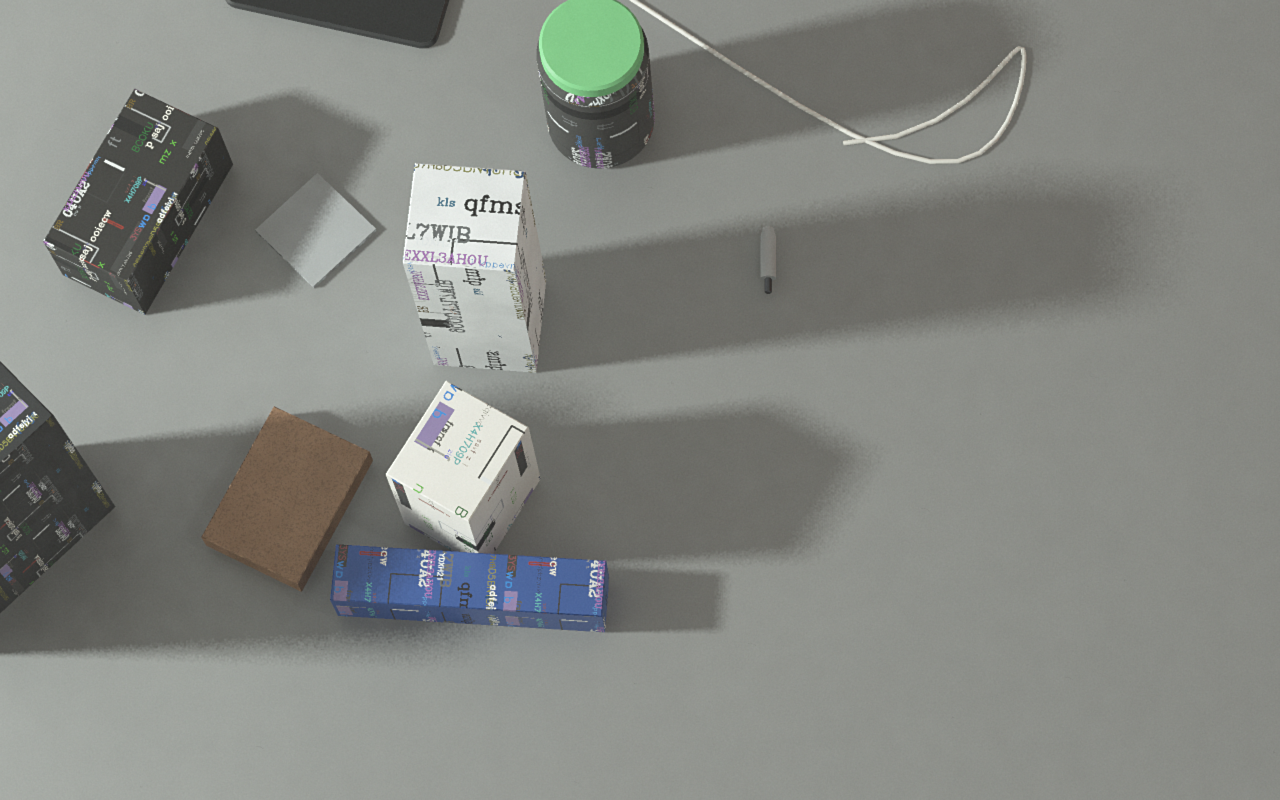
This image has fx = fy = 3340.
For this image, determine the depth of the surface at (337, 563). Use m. 2.25
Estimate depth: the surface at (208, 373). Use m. 2.35
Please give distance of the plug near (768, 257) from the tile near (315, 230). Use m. 0.32
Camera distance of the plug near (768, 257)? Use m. 2.35
